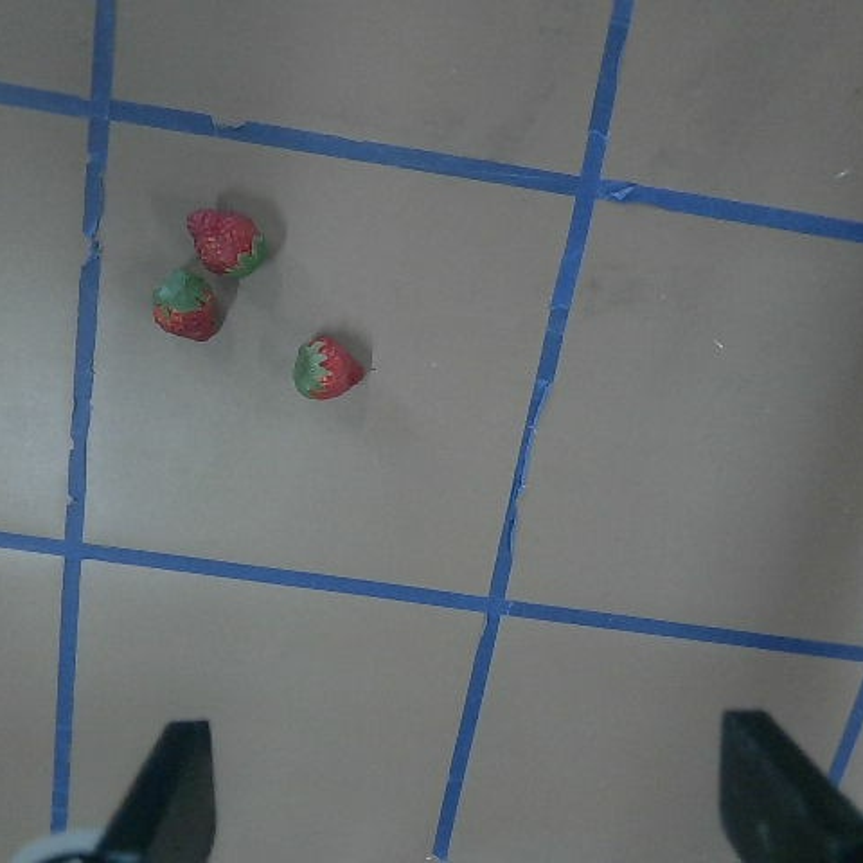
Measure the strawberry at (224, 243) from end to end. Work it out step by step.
True size ≈ 3.3 cm
Edge pixels: (194, 240), (264, 247)
Size in pixels = √((264 − 194)² + (247 − 240)²) = 70 px
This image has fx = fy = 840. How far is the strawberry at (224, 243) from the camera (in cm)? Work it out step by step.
Depth = focal length × true size ÷ size in pixels = 840 × 3.3 ÷ 70 = 39.6 cm
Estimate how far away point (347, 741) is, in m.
0.508
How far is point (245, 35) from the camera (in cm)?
39.5
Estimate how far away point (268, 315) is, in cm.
43.5
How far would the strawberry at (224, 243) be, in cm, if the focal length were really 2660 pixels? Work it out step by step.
Depth = focal length × true size ÷ size in pixels = 2660 × 3.3 ÷ 70 = 125.4 cm
